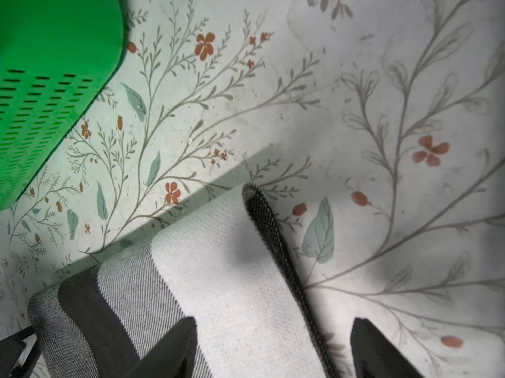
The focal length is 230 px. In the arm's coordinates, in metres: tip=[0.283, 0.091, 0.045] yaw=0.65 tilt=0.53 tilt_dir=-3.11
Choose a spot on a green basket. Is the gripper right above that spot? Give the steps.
Green basket: at (41, 50)
Where the gripper would land: (301, 296)
Gap right in the picture ≈ -0.136 m
Gap up in the picture ≈ 0.118 m
Picture right, in the arm's axes = (cos(yaw), sin(yaw)) = (cos(0.65), sin(0.65)) = (0.796, 0.605)
Picture up, in the arm's axes = (-sin(yaw), cos(yaw)) = (-0.605, 0.796)
Move = gap right × picture right + gap up × picture up = -0.136 × (0.796, 0.605) + 0.118 × (-0.605, 0.796) = (-0.180, 0.012) m
Goal = tip + move = (0.283, 0.091) + (-0.180, 0.012) = (0.103, 0.103) m
Length of the move = √((-0.180)² + 0.012²) = 0.180 m
Lined up (within 0.02 m)? 0.180 ≥ 0.02, so no
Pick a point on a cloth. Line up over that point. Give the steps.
Cloth: at (100, 318)
Where the gripper would land: (301, 296)
Gap right in the picture ≈ -0.166 m
Gap up in the picture ≈ -0.055 m
Picture right, in the arm's axes = (cos(yaw), sin(yaw)) = (cos(0.65), sin(0.65)) = (0.796, 0.605)
Picture up, in the arm's axes = (-sin(yaw), cos(yaw)) = (-0.605, 0.796)
Move = gap right × picture right + gap up × picture up = -0.166 × (0.796, 0.605) + (-0.055) × (-0.605, 0.796) = (-0.099, -0.144) m
Goal = tip + move = (0.283, 0.091) + (-0.099, -0.144) = (0.184, -0.053) m
Length of the move = √((-0.099)² + (-0.144)²) = 0.175 m
Lined up to begin with (within 0.02 m)? 0.175 ≥ 0.02, so no
